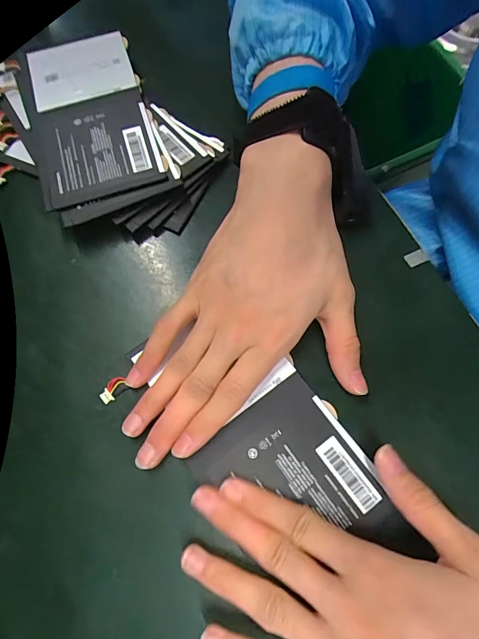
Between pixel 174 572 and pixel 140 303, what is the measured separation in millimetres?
166

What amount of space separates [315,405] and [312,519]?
63mm

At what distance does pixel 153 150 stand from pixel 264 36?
105 millimetres

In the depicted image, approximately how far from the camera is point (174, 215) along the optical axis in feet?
0.922

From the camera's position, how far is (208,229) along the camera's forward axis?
278 mm

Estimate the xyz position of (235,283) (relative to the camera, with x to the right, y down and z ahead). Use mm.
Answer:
(-2, -22, 225)

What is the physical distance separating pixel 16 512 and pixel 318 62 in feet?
1.076

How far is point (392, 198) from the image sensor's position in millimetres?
384

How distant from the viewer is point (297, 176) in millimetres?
213

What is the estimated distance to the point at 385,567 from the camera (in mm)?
172

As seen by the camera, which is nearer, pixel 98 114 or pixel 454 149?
pixel 454 149

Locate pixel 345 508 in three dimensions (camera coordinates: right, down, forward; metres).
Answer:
(0.061, 0.108, 0.212)

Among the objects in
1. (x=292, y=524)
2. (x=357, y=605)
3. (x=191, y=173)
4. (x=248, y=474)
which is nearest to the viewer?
(x=357, y=605)

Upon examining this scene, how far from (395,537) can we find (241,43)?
0.318 meters

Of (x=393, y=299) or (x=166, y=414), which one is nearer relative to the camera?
(x=166, y=414)

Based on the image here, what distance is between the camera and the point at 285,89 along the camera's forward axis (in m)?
0.227

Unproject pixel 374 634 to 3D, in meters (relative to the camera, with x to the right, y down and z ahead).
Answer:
(0.058, 0.136, 0.160)

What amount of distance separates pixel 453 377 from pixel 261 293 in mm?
139

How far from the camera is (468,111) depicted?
0.749 feet

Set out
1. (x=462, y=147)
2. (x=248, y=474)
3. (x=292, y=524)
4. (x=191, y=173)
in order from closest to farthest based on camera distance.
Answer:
(x=292, y=524) < (x=248, y=474) < (x=462, y=147) < (x=191, y=173)

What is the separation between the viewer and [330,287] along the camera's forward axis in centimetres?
22.7

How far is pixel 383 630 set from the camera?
0.521ft

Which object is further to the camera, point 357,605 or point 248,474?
point 248,474
